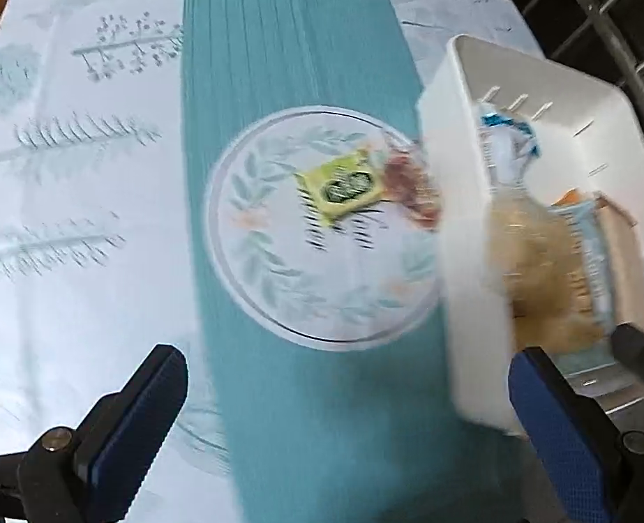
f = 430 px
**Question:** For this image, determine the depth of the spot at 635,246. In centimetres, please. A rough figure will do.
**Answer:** 30 cm

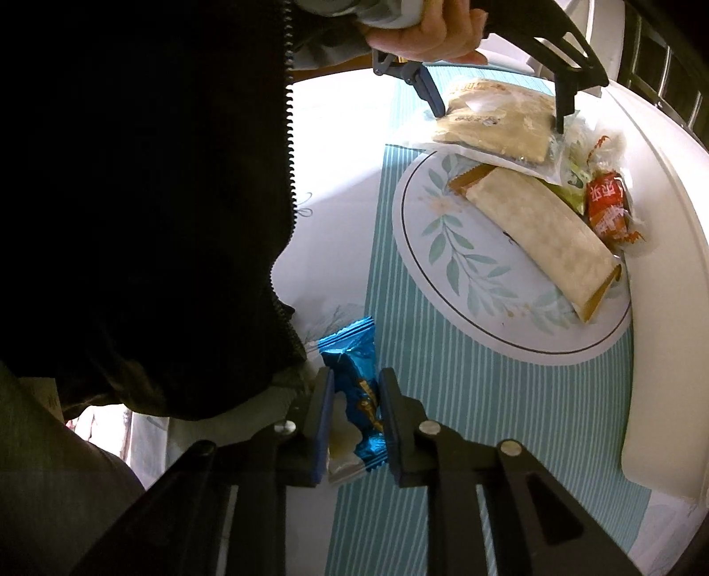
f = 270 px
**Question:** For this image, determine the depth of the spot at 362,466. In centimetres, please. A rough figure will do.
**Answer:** 12 cm

